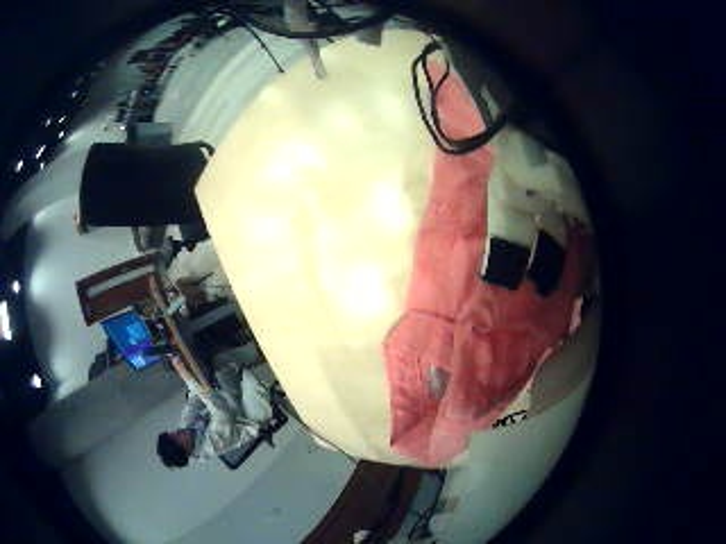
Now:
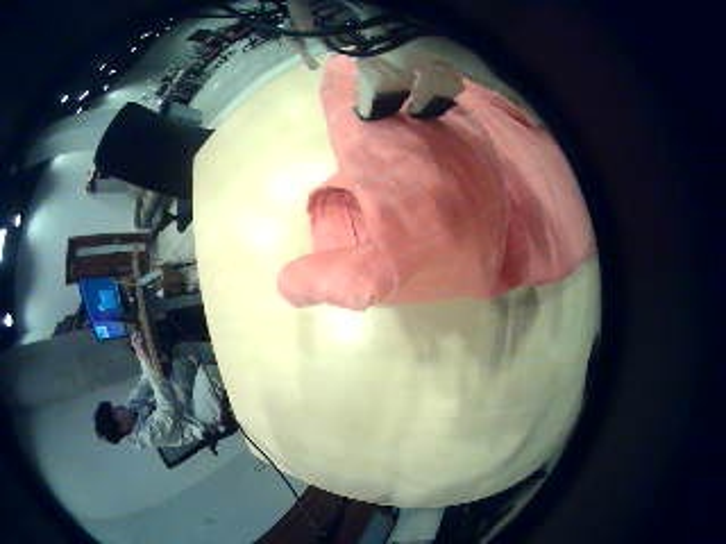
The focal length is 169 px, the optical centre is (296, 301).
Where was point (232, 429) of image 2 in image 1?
[283, 419]
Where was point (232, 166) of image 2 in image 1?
[253, 208]
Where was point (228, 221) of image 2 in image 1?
[267, 268]
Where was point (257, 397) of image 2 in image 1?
[324, 405]
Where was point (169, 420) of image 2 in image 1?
[226, 428]
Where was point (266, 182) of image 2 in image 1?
[306, 234]
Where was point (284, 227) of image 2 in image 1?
[338, 282]
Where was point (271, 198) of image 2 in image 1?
[316, 252]
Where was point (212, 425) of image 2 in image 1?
[265, 421]
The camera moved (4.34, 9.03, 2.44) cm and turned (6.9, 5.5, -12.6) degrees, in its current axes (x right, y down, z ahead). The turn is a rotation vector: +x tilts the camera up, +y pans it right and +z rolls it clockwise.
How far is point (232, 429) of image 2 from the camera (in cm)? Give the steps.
Match in image 1: (283, 419)
Lens distortion: too large to triangulate
Depth by eye ~ 104.7 cm
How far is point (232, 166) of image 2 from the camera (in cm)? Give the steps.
Match in image 1: (253, 208)
Lens distortion: too large to triangulate
Depth by eye ~ 21.0 cm
